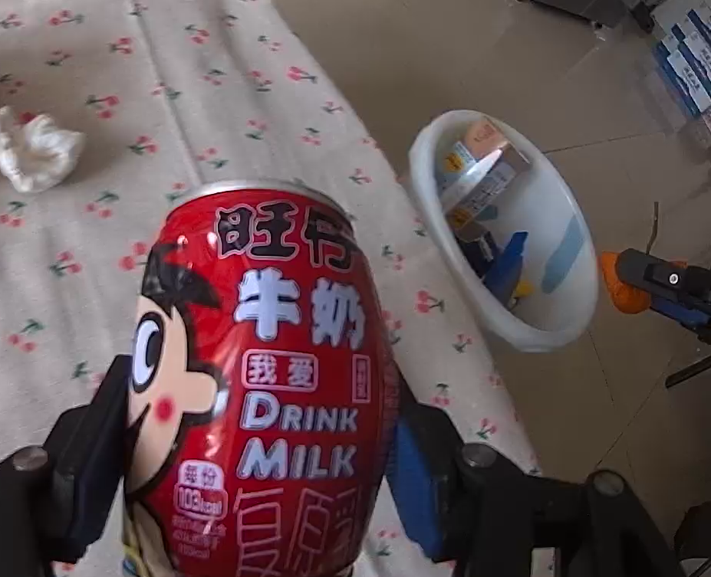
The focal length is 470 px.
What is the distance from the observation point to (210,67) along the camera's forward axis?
22.4cm

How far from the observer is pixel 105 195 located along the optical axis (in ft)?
0.582

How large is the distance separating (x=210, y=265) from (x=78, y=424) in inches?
1.64

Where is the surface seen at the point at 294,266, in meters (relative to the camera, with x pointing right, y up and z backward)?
(-0.012, 0.004, -0.089)

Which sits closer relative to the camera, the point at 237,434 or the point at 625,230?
the point at 237,434

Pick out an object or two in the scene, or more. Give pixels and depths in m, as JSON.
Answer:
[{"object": "milk can", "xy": [262, 393], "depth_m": 0.080}]

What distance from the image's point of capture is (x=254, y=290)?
0.085m

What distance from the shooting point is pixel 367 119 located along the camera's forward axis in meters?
0.732

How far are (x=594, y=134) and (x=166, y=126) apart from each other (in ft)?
4.274

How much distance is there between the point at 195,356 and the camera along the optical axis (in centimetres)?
8.2

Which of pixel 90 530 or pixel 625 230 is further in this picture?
pixel 625 230

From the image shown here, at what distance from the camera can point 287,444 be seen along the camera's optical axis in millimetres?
79

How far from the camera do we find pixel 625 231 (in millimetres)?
1069

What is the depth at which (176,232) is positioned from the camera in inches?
3.67

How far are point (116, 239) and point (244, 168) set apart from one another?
0.070 meters

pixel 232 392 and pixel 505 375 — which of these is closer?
pixel 232 392

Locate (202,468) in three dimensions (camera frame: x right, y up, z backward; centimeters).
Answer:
(-2.5, -3.2, -7.6)

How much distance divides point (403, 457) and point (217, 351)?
44mm
